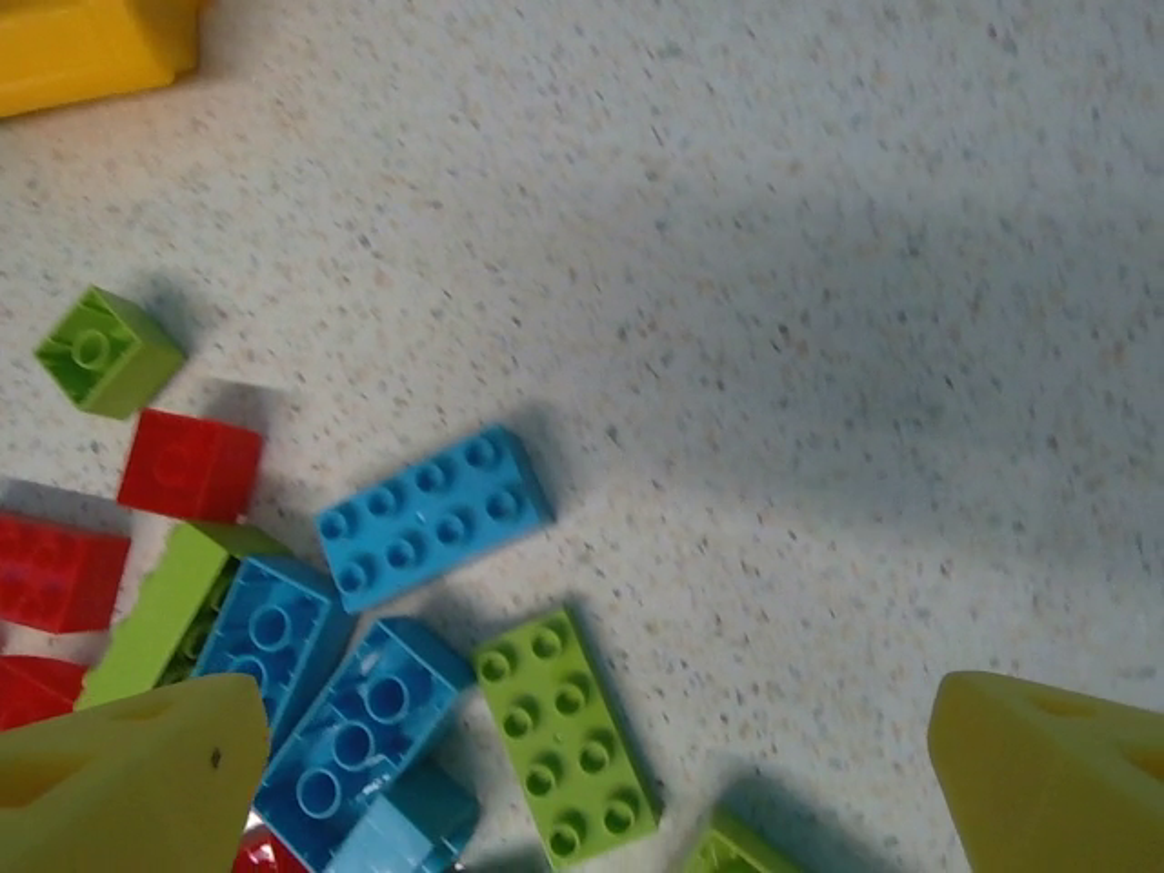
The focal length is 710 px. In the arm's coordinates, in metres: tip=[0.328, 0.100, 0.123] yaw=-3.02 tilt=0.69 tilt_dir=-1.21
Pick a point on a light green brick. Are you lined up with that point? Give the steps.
Light green brick: at (155, 646)
Where the gripper would land, going straight down: (672, 644)
Gap right in the picture ≈ -0.146 m
Gap up in the picture ≈ 0.001 m
Picture right, in the arm's axes = (cos(yaw), sin(yaw)) = (cos(-3.02), sin(-3.02)) = (-0.993, -0.121)
Picture up, in the arm's axes = (-sin(yaw), cos(yaw)) = (0.121, -0.993)
Move = gap right * picture right + gap up * picture up = -0.146 * (-0.993, -0.121) + 0.001 * (0.121, -0.993) = (0.145, 0.017) m
Goal = tip + move = (0.328, 0.100) + (0.145, 0.017) = (0.473, 0.117) m
Length of the move = sqrt(0.145^2 + 0.017^2) = 0.146 m
Lined up (within 0.02 m)? 0.146 >= 0.02, so no
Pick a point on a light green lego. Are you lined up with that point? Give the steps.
Light green lego: at (588, 795)
Where the gripper would land, going straight down: (672, 644)
Gap right in the picture ≈ -0.024 m
Gap up in the picture ≈ -0.039 m
Picture right, in the arm's axes = (cos(yaw), sin(yaw)) = (cos(-3.02), sin(-3.02)) = (-0.993, -0.121)
Picture up, in the arm's axes = (-sin(yaw), cos(yaw)) = (0.121, -0.993)
Move = gap right * picture right + gap up * picture up = -0.024 * (-0.993, -0.121) + (-0.039) * (0.121, -0.993) = (0.019, 0.042) m
Goal = tip + move = (0.328, 0.100) + (0.019, 0.042) = (0.347, 0.142) m
Length of the move = sqrt(0.019^2 + 0.042^2) = 0.046 m
Lined up (within 0.02 m)? 0.046 >= 0.02, so no
